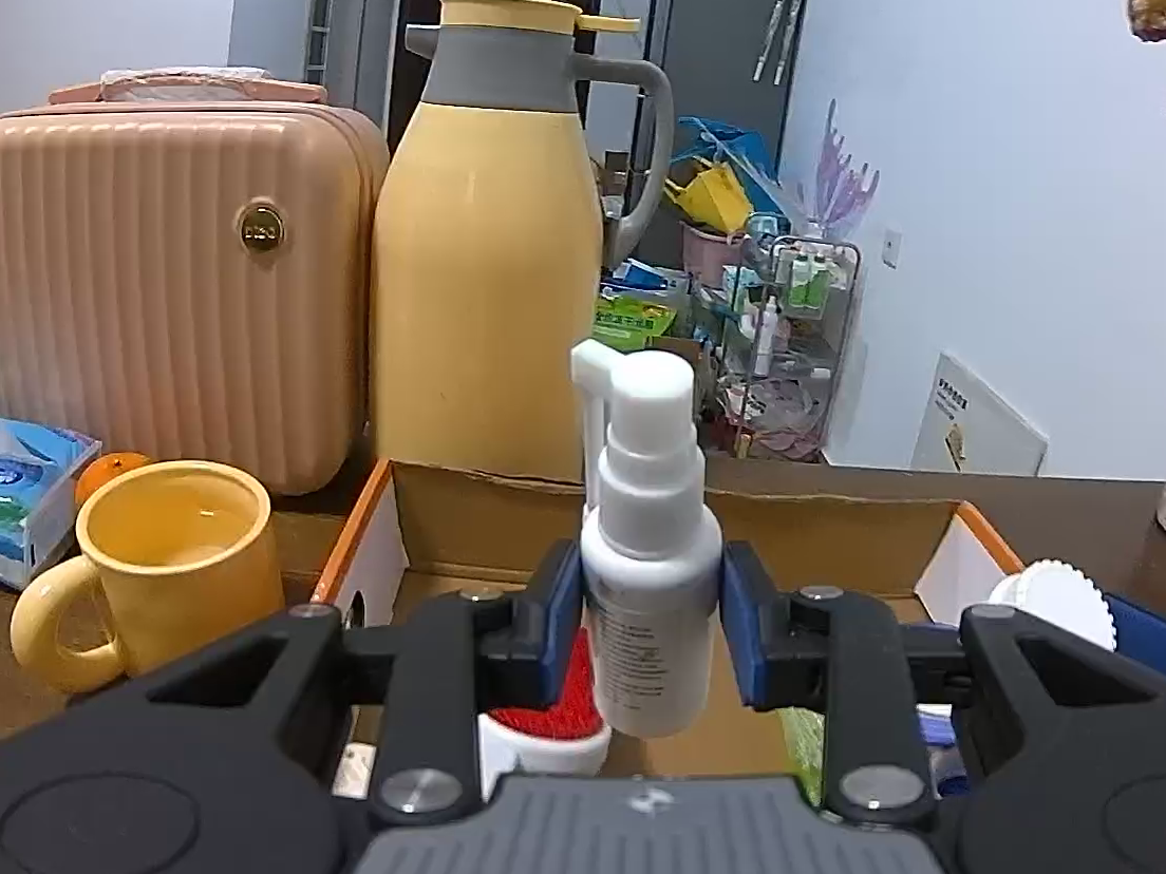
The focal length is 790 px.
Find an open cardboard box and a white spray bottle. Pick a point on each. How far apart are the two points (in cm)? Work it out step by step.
Open cardboard box: pixel (516, 521), depth ≈ 41.3 cm
White spray bottle: pixel (651, 569), depth ≈ 12.9 cm
Gap across the image ≈ 8.8 cm
Depth gap = 41.3 - 12.9 = 28.4 cm
Straight-line distance = sqrt(gap across the image^2 + depth gap^2) = sqrt(8.8^2 + 28.4^2) = 29.7 cm
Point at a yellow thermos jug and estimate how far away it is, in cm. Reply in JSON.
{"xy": [488, 252], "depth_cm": 41.4}
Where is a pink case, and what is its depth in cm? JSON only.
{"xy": [150, 274], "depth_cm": 38.3}
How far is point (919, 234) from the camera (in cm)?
172.2
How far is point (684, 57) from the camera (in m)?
2.823
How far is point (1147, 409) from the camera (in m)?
0.934
